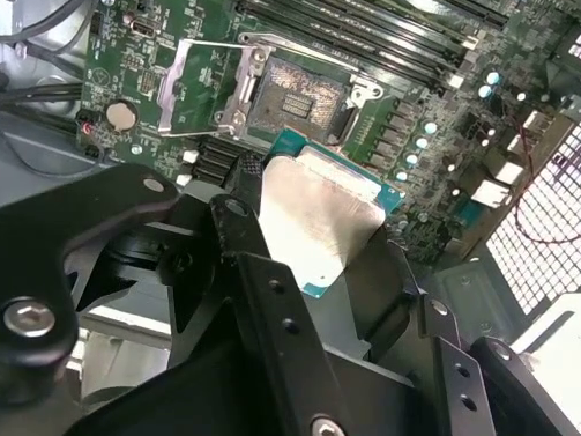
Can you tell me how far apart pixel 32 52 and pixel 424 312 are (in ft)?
1.071

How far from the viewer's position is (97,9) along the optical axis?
0.290 metres

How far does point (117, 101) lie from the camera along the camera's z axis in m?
0.318

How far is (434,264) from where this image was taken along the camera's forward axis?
381 mm

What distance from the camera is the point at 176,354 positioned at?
0.324 ft

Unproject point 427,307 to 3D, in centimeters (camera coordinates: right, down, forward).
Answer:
(3.5, 2.3, 11.6)

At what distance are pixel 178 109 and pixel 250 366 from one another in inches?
11.02

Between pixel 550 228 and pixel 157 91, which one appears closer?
pixel 550 228

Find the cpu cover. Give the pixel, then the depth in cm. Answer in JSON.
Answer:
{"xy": [205, 76], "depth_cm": 31.2}

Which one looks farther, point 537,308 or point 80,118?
point 80,118

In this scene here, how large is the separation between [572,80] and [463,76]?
0.228ft

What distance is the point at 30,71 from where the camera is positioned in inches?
12.86

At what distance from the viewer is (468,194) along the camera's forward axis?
33.5cm

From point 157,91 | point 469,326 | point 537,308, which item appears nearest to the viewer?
point 537,308

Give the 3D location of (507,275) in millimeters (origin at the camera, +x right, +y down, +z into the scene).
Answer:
(145, 39, 306)

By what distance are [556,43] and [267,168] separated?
0.258 metres

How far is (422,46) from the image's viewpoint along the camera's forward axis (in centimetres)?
29.8

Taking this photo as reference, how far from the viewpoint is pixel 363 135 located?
33.3 centimetres
